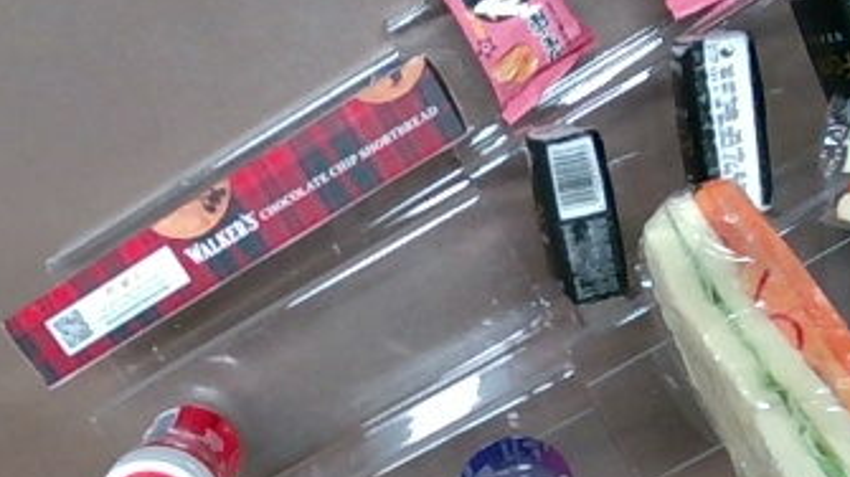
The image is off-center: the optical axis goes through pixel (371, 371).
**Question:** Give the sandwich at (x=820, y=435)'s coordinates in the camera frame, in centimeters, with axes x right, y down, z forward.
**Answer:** (15.6, 2.2, 33.8)

